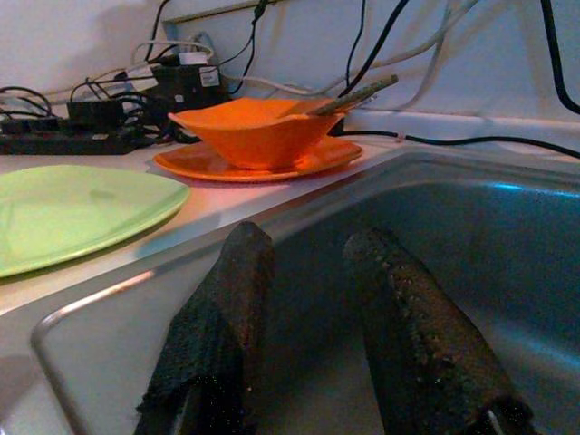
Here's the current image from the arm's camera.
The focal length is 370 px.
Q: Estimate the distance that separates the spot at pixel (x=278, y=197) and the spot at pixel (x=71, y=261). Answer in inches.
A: 6.7 in
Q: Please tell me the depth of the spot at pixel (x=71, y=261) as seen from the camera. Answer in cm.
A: 23.7 cm
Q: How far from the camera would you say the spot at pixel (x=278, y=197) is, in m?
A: 0.331 m
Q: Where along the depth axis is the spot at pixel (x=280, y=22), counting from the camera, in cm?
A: 56.5 cm
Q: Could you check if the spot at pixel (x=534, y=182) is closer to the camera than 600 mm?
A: yes
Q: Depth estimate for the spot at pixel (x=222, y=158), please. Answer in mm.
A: 427 mm
